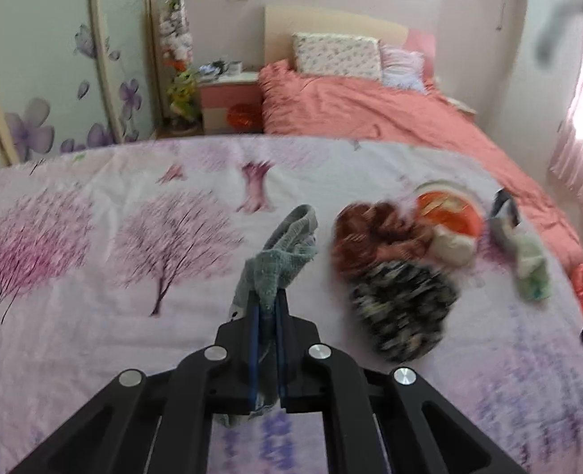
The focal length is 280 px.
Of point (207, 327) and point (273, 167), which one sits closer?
point (207, 327)

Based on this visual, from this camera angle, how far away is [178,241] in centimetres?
22.7

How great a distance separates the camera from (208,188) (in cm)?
28.4

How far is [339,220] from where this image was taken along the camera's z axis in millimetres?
232

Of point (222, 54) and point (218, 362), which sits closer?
point (218, 362)

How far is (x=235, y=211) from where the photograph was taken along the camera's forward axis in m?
0.261

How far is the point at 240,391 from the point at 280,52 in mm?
2134

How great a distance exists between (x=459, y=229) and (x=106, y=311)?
0.309 m

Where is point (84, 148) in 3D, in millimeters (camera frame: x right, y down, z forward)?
(-954, -417, 961)

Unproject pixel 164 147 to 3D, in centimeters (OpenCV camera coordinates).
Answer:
(-18.0, -12.9, 34.6)

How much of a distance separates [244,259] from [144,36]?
2074 millimetres

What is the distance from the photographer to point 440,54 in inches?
71.89

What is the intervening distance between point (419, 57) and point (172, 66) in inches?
77.48

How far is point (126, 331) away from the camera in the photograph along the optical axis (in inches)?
6.35

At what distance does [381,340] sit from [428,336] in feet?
0.103

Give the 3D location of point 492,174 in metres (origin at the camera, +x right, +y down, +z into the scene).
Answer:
(0.930, -0.277, 0.983)

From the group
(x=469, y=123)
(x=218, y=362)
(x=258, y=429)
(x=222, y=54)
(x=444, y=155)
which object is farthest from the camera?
(x=222, y=54)

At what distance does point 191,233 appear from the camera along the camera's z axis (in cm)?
23.5

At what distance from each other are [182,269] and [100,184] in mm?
190

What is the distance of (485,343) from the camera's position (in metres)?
0.177

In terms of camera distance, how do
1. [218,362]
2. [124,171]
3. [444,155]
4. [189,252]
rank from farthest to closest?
1. [444,155]
2. [124,171]
3. [189,252]
4. [218,362]

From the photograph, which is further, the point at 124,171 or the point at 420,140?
the point at 420,140

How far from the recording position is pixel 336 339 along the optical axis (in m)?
0.178
